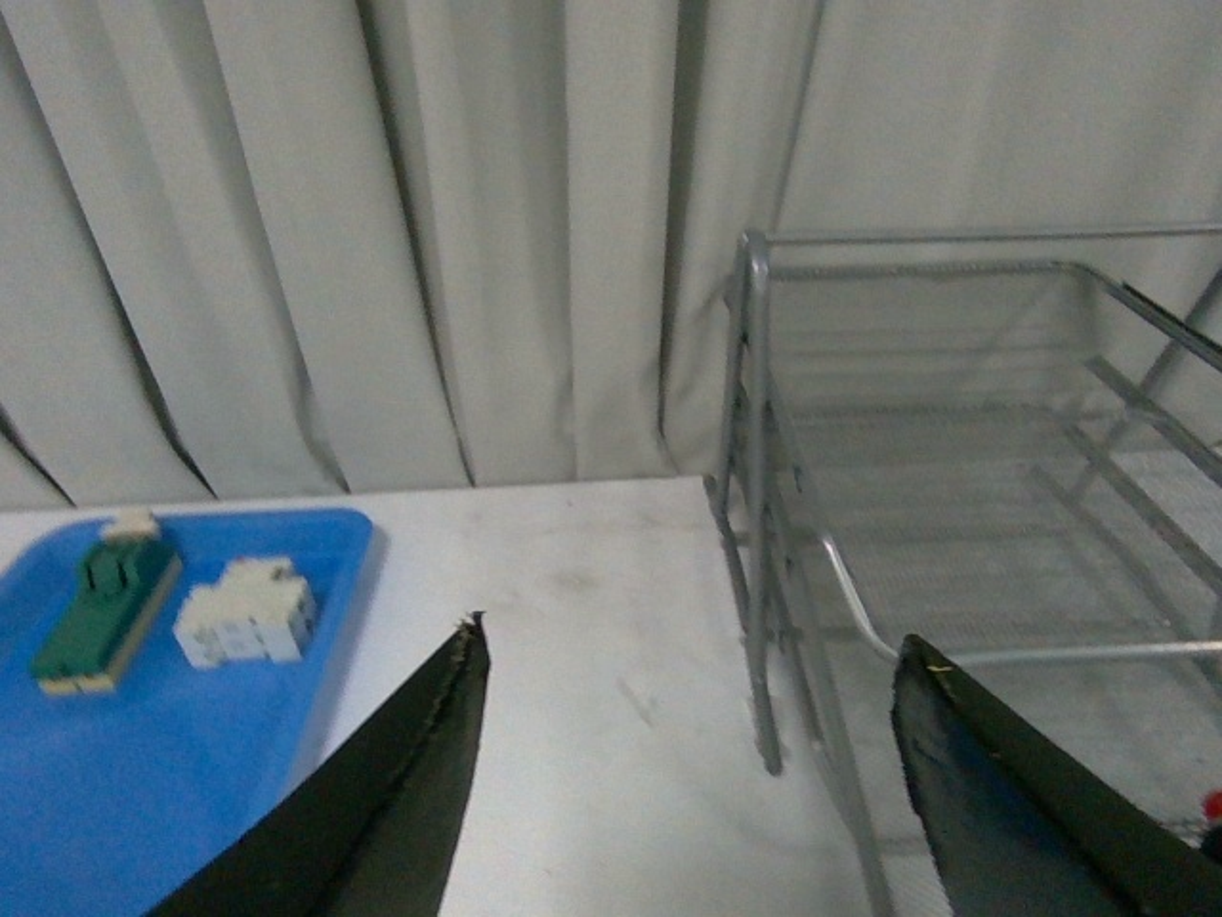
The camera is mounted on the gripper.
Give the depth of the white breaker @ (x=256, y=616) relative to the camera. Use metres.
Its depth is about 0.496 metres.

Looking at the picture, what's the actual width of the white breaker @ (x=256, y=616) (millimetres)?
Close to 85 millimetres.

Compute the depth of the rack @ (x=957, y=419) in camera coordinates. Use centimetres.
Maybe 59.9 centimetres.

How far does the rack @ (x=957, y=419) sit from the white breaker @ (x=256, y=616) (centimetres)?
Just about 53.3 centimetres.

